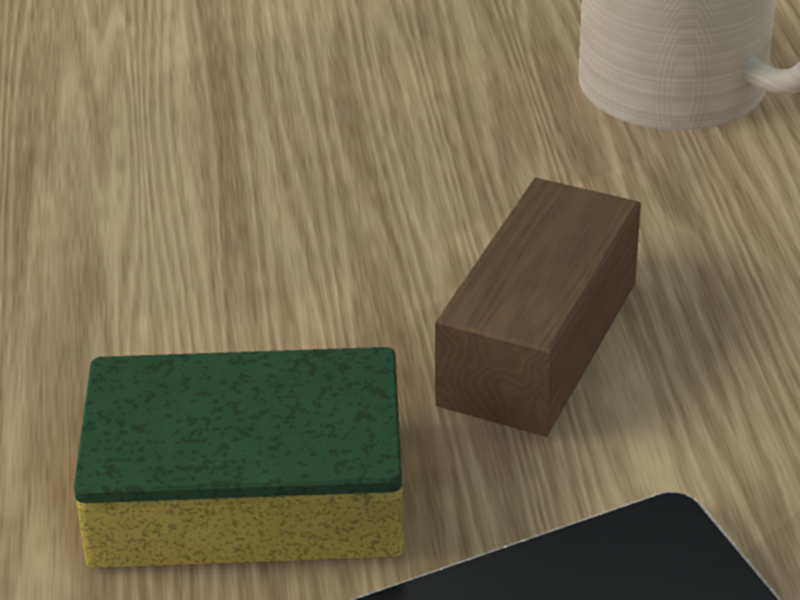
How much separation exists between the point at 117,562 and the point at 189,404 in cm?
5.4

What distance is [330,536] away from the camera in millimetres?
611

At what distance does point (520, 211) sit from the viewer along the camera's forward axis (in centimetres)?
69.9

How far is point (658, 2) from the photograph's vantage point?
77.4 centimetres

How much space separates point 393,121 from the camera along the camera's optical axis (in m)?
0.82

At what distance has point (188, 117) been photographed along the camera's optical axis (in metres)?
0.82

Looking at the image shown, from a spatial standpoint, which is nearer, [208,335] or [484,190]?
[208,335]

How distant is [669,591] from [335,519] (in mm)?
103

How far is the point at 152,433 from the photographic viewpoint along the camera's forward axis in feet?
2.02

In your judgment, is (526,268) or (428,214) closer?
(526,268)

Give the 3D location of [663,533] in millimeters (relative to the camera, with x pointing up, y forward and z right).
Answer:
(-72, 615, 81)

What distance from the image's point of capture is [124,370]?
0.64 m

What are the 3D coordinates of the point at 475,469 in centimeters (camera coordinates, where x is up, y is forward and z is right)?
(-5.5, 65.1, 2.5)

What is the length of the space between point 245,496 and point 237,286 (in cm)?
14.6

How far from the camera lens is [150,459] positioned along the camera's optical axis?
607mm

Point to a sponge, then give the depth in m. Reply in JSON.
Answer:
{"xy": [240, 457], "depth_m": 0.607}

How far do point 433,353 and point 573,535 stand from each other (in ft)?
0.35

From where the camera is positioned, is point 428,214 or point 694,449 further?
point 428,214
